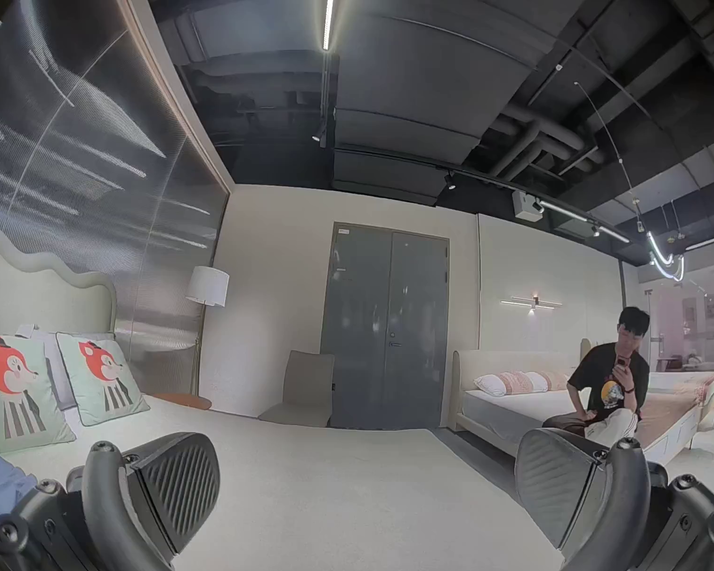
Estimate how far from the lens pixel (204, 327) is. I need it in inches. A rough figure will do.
Approximately 106 inches

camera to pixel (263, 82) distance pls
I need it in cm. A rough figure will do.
Approximately 227 centimeters

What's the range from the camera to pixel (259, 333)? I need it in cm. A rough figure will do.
Approximately 275 centimeters

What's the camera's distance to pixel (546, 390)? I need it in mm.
Approximately 2293 millimeters

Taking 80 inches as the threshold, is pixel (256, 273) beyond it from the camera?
Yep

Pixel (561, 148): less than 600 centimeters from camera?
Yep

